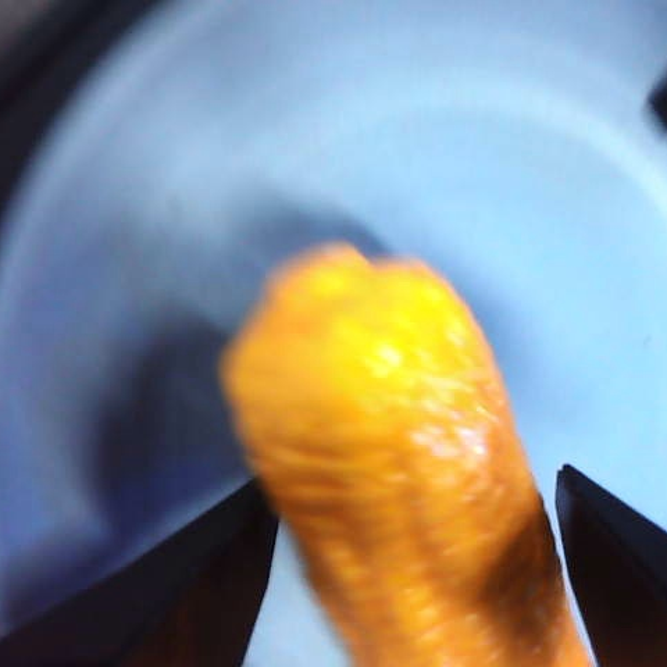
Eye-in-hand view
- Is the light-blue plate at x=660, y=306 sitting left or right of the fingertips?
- right
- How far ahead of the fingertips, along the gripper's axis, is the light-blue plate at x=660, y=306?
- approximately 83 mm
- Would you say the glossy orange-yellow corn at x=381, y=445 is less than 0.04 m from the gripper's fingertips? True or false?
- true
